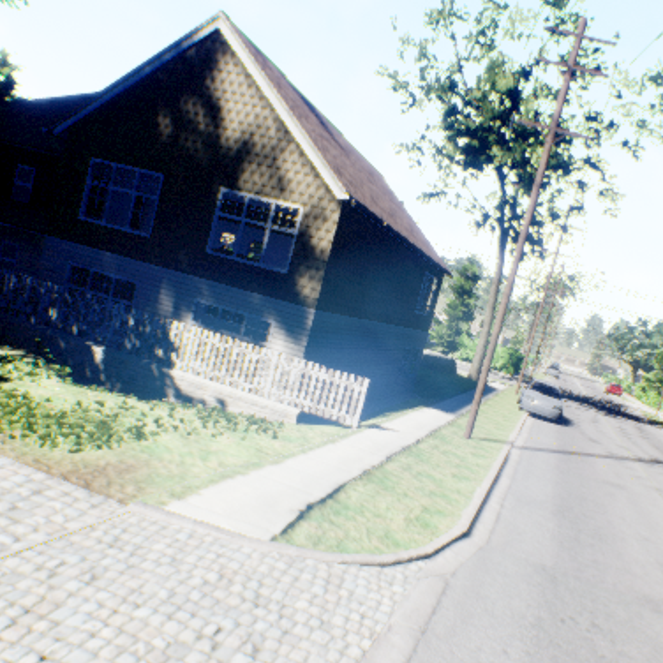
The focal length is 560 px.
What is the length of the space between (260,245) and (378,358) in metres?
45.2

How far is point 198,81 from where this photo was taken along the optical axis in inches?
746

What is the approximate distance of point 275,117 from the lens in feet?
58.5

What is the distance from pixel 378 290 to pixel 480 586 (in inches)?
619

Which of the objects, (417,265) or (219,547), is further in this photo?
(417,265)

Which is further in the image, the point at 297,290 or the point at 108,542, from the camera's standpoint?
the point at 297,290

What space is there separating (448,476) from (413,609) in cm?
548

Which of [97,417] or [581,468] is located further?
[581,468]

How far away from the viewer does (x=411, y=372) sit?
3012 centimetres

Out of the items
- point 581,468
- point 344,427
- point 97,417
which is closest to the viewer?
point 97,417

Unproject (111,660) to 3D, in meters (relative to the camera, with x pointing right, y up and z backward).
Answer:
(-1.56, -2.39, -4.25)

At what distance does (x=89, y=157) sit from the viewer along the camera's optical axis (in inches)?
805

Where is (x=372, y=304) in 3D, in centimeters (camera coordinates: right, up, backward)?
(169, 101, -2153)

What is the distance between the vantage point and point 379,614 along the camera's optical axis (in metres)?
5.57

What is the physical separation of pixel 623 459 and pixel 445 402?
699 cm

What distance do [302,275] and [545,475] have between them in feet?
29.5

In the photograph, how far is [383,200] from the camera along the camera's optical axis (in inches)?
957

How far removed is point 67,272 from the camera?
67.7 ft

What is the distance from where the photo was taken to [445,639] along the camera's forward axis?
17.6 feet

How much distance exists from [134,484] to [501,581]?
4954mm

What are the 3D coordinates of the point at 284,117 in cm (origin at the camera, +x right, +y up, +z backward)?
(-122, 621, -1726)

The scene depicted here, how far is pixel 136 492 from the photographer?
24.5ft

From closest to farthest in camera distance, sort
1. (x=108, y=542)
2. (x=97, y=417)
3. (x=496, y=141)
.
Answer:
(x=108, y=542) → (x=97, y=417) → (x=496, y=141)
